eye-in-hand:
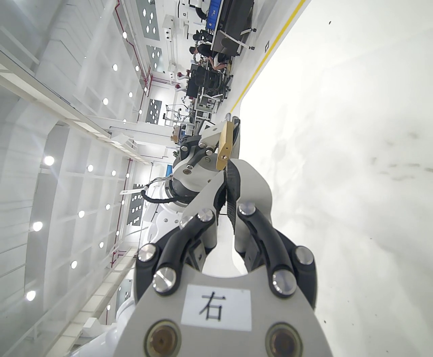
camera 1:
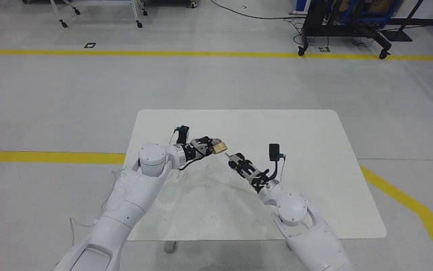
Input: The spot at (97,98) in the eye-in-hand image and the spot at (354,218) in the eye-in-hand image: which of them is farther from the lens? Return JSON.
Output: {"answer": "spot at (97,98) in the eye-in-hand image"}
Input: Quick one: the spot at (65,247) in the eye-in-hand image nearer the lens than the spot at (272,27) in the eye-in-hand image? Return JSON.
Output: {"answer": false}
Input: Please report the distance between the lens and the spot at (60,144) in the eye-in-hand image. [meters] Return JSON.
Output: {"answer_m": 3.04}
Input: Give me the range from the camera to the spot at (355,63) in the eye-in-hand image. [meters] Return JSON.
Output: {"answer_m": 0.19}
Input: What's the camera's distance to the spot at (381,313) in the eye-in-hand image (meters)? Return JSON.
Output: {"answer_m": 0.13}
